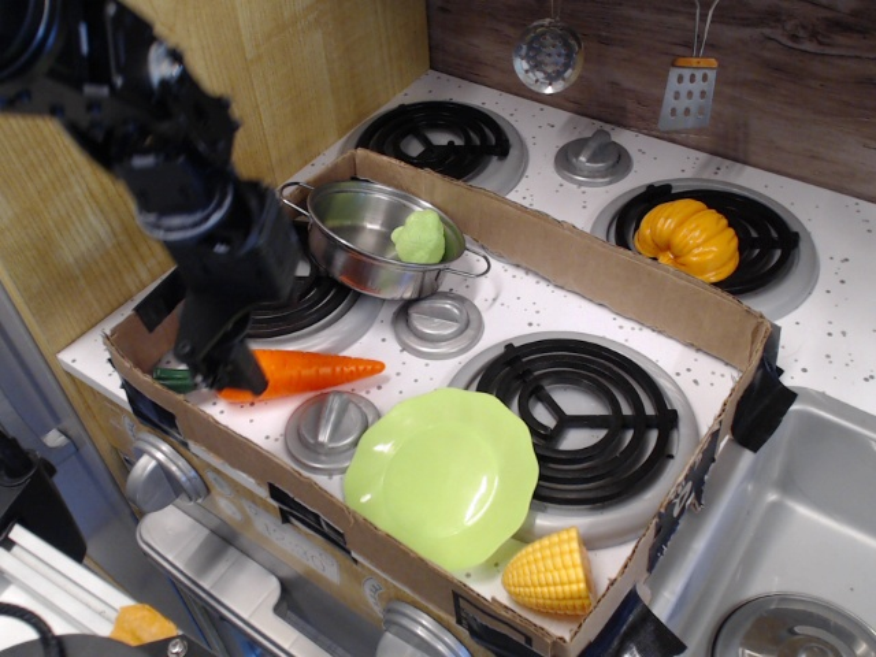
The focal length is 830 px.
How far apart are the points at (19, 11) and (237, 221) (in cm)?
14.0
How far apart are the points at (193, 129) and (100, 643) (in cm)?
17.8
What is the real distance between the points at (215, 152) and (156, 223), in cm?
4.1
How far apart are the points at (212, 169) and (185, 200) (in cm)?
1.6
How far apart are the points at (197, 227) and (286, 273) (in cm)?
4.7
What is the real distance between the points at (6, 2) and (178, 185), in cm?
12.3
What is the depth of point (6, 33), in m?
0.200
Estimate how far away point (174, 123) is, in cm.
31.7
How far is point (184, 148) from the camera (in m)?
0.310
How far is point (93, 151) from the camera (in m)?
0.310
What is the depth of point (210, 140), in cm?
31.6
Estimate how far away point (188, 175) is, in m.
0.316
